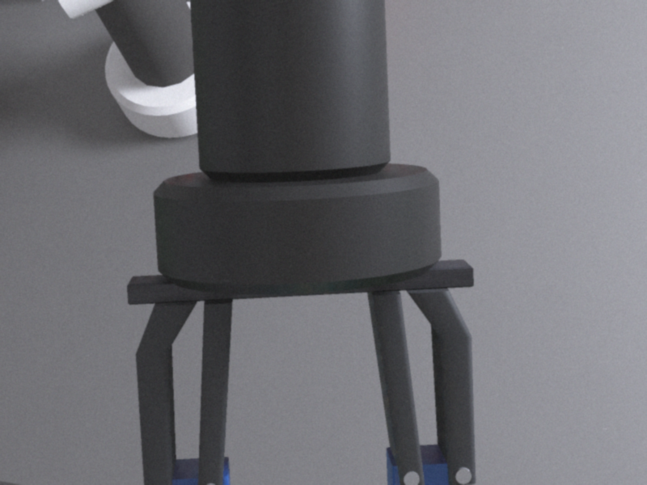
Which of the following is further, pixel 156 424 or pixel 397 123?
pixel 397 123

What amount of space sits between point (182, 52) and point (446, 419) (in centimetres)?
48.2

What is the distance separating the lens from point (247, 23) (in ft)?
1.133

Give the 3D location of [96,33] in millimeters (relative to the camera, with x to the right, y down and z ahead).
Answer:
(-157, -145, 911)

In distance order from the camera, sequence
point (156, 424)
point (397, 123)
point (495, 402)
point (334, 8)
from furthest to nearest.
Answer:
point (397, 123)
point (495, 402)
point (156, 424)
point (334, 8)

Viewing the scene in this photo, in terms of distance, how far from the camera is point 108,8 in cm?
76.3

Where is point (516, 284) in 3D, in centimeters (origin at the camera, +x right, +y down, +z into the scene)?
(11.2, 2.5, 75.9)

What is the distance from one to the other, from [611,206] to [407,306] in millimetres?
133

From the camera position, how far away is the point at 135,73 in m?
0.833

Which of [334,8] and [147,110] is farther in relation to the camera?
[147,110]

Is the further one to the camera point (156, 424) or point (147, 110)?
point (147, 110)

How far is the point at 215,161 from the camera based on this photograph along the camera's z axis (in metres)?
0.359

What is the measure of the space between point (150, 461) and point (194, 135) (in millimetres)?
501

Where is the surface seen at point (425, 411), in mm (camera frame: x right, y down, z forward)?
(57, 95, 736)

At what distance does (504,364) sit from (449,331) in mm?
375

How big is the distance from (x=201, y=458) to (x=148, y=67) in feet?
1.572

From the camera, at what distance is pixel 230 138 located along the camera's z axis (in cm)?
35.3

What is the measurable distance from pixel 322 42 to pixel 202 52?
1.37 inches

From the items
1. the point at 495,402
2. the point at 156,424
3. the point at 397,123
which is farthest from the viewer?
the point at 397,123

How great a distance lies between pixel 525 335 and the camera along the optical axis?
2.442 ft

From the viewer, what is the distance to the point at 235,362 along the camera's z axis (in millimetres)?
775

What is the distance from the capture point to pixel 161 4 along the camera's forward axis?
77.2 centimetres

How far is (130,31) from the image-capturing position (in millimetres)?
781
